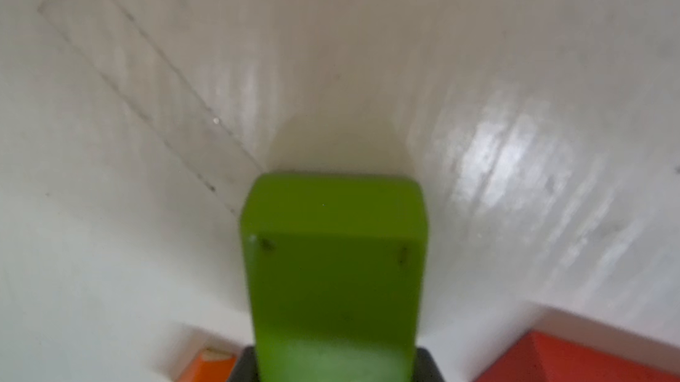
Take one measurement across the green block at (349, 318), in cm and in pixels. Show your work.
Physical size ≈ 2.9 cm
Opposite edges: (252, 315), (416, 321)
Size in the image = √((416 − 252)² + (321 − 315)²) = 164 px
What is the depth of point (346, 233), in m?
0.064
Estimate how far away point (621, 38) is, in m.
0.057
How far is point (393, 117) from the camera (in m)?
0.068
